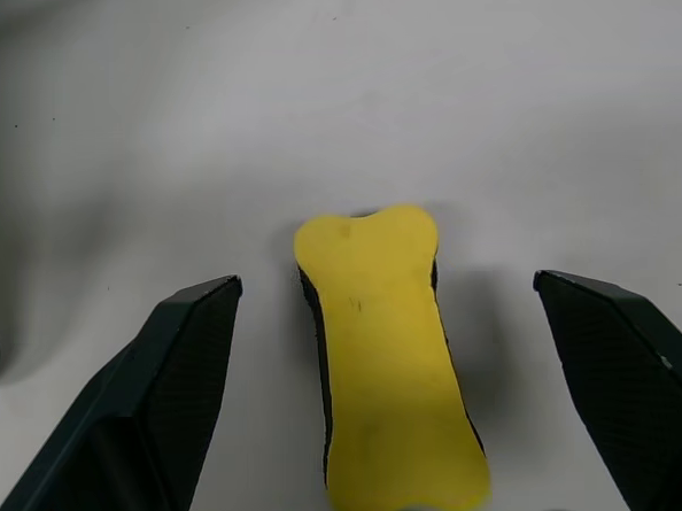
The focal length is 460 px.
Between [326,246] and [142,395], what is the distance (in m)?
0.057

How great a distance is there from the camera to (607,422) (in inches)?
3.04

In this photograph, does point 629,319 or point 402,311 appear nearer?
point 629,319

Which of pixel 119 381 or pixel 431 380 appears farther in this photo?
pixel 431 380

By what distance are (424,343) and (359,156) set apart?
0.214 feet

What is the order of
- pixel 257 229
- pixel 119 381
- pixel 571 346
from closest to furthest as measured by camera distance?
pixel 119 381 < pixel 571 346 < pixel 257 229

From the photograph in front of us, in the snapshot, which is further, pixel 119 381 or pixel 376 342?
pixel 376 342

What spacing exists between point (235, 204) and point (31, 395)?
7.3 centimetres

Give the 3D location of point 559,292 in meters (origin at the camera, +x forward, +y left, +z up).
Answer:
(0.093, -0.045, -0.008)

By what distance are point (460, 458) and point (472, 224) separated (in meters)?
0.065

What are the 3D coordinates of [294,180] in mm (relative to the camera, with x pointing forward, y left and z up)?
(137, 14, 23)

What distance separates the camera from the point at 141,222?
0.432 ft

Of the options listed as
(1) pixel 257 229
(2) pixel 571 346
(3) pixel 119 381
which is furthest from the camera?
(1) pixel 257 229

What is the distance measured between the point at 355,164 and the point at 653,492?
4.09 inches

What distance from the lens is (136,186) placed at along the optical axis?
13.6 centimetres

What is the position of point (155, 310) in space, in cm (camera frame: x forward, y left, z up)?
(7.7, 3.2, -0.9)

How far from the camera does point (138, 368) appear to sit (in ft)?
0.214

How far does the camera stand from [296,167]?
0.455ft

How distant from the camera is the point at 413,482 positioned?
86mm

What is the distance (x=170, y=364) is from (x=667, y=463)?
7.4cm

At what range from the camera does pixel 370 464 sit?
0.286ft

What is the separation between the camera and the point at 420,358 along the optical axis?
0.097 metres

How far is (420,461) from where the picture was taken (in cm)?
8.7
